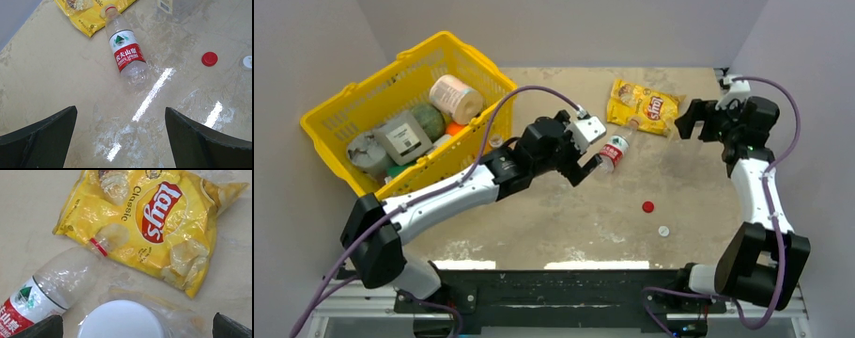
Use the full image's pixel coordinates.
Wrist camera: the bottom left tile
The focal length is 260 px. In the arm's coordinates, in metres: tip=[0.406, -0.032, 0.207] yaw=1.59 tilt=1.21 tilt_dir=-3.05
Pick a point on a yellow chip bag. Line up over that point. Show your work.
Yellow chip bag: pixel (150, 212)
Where the gripper would land: (136, 320)
Offset right in the picture ≈ -0.011 m, after correcting for the viewing angle (in raw pixels, the point is right of the landing spot)
Offset up in the picture ≈ 0.176 m
Picture right, in the arm's axes = (cos(yaw), sin(yaw)) = (cos(1.59), sin(1.59)) = (-0.019, 1.000)
Picture up, in the arm's axes = (-sin(yaw), cos(yaw)) = (-1.000, -0.019)
Move = offset right × picture right + offset up × picture up = -0.011 × (-0.019, 1.000) + 0.176 × (-1.000, -0.019) = (-0.176, -0.014) m
New position = tip + move = (0.406, -0.032) + (-0.176, -0.014) = (0.230, -0.046) m
Length of the move = √((-0.176)² + (-0.014)²) = 0.177 m
Lined up before moving (within 0.02 m)? 0.177 ≥ 0.02, so no
